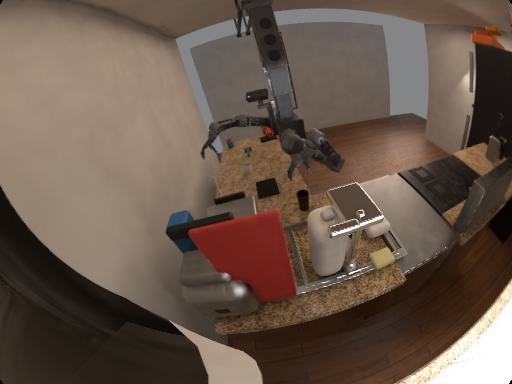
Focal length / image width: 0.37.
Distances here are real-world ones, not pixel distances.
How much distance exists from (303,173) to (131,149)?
2.71 meters

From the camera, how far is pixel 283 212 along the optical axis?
1.19 m

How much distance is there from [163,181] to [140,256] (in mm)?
582

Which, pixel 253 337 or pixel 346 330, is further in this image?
pixel 253 337

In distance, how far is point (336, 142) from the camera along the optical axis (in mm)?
3780

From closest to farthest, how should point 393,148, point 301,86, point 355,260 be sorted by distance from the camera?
1. point 355,260
2. point 393,148
3. point 301,86

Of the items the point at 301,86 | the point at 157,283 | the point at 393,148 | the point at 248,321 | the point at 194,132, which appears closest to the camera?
the point at 248,321

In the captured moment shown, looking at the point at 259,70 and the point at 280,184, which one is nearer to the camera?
the point at 280,184

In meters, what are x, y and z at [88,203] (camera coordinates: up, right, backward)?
(-0.045, -0.653, -0.544)

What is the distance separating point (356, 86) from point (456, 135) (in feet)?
8.99

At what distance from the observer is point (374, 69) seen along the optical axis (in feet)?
11.83

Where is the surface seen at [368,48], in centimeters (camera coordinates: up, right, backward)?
(362.7, 284.3, -327.6)

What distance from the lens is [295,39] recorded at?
3230 millimetres

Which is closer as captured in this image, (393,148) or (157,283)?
(157,283)

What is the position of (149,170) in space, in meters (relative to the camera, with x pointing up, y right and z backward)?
(0.134, -0.663, -1.061)

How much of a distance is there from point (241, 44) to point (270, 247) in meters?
4.31

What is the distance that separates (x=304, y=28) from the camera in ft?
10.06

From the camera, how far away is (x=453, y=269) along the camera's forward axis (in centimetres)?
111.2

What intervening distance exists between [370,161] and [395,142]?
3.693 feet

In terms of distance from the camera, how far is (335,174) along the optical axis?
291.8cm

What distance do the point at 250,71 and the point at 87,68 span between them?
378.1 cm

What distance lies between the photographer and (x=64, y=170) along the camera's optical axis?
0.44 meters

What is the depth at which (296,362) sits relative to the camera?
1090 millimetres
